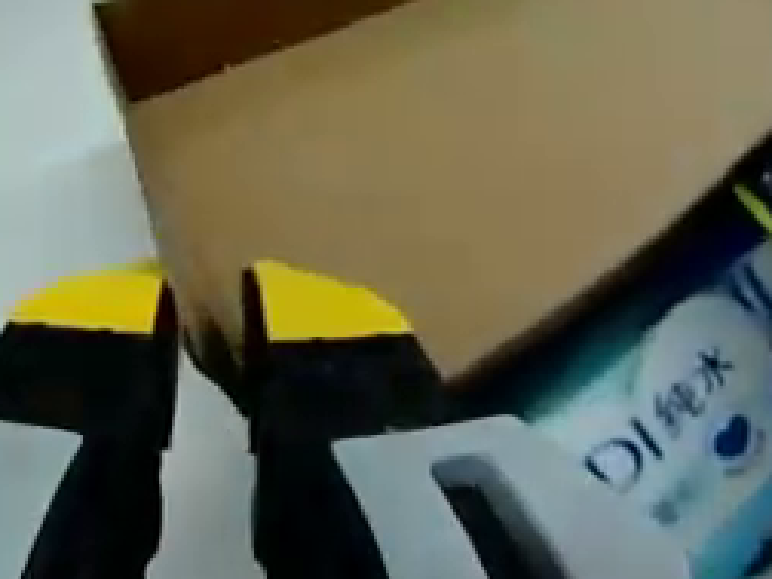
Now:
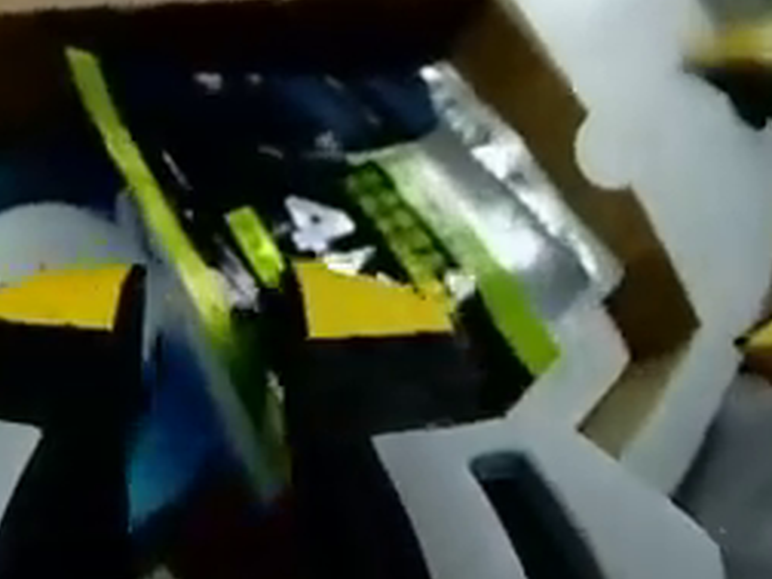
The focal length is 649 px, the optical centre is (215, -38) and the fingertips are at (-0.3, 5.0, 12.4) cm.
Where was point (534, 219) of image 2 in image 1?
out of view
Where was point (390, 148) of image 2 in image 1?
out of view
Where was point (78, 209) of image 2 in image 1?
[711, 297]
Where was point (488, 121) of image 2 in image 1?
out of view
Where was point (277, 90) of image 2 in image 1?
out of view
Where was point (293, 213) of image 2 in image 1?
out of view
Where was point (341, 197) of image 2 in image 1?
out of view
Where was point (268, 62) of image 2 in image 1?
out of view
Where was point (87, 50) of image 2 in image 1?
[732, 173]
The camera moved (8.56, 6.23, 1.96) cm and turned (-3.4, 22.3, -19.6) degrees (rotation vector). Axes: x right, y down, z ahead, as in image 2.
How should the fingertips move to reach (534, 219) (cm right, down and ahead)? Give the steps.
Same point in image 1: out of view, so can't triangulate
Estimated depth ≈ 17.6 cm
Right of the camera ≈ 10.1 cm
Down from the camera ≈ 8.1 cm
Offset = (right, down, depth) − fingertips = (10.1, 8.1, 17.6) − (-0.3, 5.0, 12.4) = (10.4, 3.1, 5.2) cm
Between the fingers? no
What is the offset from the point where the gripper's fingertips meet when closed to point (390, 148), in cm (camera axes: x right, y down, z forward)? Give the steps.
Same point in image 1: out of view, so can't triangulate
Estimated depth ≈ 17.4 cm
Right of the camera ≈ 5.0 cm
Down from the camera ≈ 5.3 cm
Offset = (right, down, depth) − fingertips = (5.0, 5.3, 17.4) − (-0.3, 5.0, 12.4) = (5.3, 0.3, 5.0) cm
Between the fingers? no
